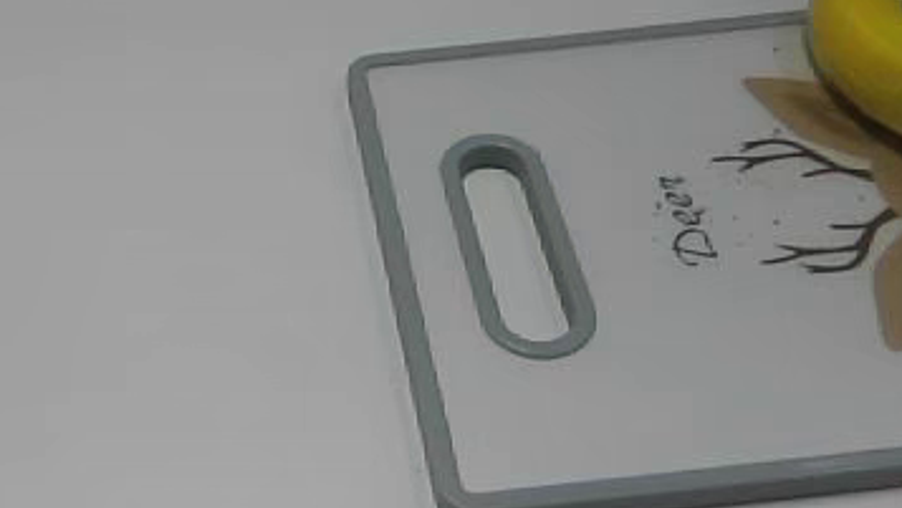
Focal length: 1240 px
**Estimate how far from the lens the handle at (471,155) is.**
0.477 meters

**What's the handle at (471,155)'s width?**
0.039 meters

